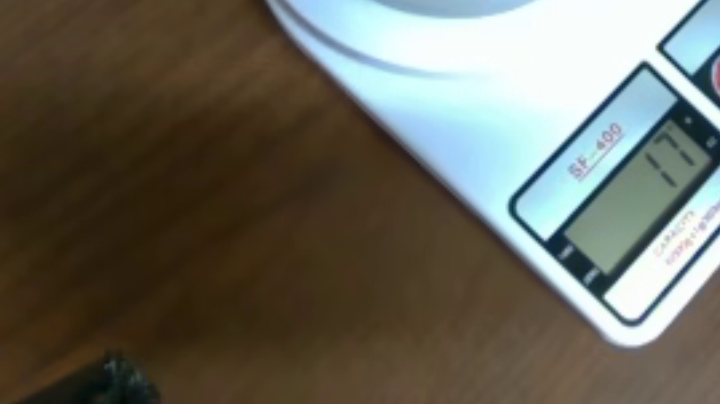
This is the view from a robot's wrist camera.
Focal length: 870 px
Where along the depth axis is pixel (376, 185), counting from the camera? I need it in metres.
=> 0.299 m
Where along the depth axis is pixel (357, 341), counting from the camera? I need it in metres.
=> 0.289 m
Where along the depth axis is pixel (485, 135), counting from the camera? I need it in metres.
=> 0.273 m
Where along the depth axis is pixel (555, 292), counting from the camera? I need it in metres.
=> 0.281 m
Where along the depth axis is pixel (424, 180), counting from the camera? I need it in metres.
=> 0.297 m
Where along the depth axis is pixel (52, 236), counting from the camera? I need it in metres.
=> 0.314 m
